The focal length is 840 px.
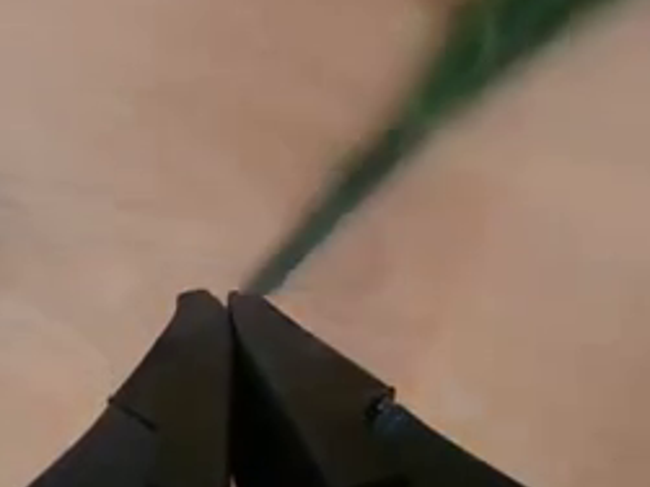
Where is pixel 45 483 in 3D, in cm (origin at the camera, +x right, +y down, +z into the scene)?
(-2.0, 1.7, 5.9)

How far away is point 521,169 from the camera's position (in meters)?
0.216

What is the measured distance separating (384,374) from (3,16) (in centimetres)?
13.7

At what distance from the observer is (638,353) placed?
230mm

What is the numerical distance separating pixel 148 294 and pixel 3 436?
0.064 m

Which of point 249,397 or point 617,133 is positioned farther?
point 617,133

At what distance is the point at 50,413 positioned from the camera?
0.234 m

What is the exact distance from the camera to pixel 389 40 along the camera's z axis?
0.677ft

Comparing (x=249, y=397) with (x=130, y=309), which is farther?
(x=130, y=309)

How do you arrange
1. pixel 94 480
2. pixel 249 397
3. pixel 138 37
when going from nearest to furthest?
pixel 94 480, pixel 249 397, pixel 138 37

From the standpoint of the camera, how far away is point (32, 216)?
217 mm

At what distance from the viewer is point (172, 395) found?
73mm

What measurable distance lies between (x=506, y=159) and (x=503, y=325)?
0.142 feet

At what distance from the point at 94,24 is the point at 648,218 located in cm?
14.4

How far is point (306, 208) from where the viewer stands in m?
0.218

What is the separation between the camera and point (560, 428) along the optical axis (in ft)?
0.777

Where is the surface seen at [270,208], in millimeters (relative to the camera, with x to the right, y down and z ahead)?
(-15, -9, 218)

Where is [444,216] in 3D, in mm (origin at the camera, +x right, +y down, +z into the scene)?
(28, -7, 219)

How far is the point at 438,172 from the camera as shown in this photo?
216 mm

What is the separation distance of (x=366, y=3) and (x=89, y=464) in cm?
16.3

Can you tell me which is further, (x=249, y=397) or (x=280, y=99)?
(x=280, y=99)

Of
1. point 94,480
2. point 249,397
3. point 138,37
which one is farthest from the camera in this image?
point 138,37

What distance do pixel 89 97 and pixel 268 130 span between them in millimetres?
47
